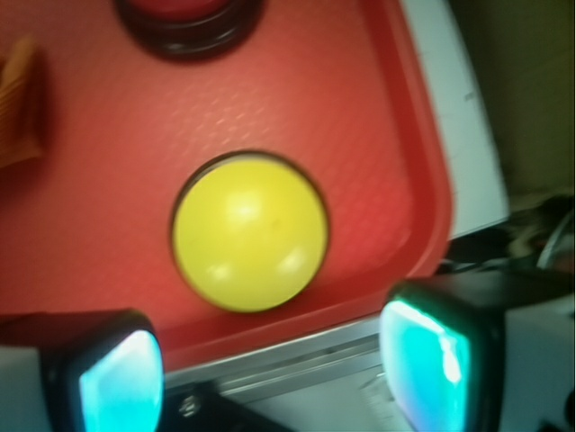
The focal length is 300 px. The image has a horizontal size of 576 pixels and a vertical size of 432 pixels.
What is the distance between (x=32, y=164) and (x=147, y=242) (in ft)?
0.272

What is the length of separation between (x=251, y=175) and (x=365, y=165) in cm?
7.3

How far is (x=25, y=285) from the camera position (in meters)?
0.165

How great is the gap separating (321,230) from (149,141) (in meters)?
0.109

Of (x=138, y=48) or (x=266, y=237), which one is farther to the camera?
(x=138, y=48)

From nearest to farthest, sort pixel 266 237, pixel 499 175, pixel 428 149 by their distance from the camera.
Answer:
pixel 266 237
pixel 428 149
pixel 499 175

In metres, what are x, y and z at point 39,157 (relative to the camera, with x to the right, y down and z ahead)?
(-0.138, -0.037, 0.165)

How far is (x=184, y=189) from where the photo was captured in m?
0.167

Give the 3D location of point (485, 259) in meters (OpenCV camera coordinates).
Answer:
(0.132, 0.025, 0.178)

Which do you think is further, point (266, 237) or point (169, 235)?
point (169, 235)

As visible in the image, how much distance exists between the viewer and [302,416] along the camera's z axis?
0.180m

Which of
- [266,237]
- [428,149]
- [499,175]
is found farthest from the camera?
[499,175]

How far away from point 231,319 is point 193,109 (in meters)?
0.122

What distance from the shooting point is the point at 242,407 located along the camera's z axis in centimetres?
15.5

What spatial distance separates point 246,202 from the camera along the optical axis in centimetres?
13.6

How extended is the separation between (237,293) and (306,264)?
3.6 cm

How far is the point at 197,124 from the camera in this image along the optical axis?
16.8cm

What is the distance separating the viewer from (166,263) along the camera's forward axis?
0.171 m

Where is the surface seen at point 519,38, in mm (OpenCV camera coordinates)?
(135, -100, 144)

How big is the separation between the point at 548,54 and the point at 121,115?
232mm

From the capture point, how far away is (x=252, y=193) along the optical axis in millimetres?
137

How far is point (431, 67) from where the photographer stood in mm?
178
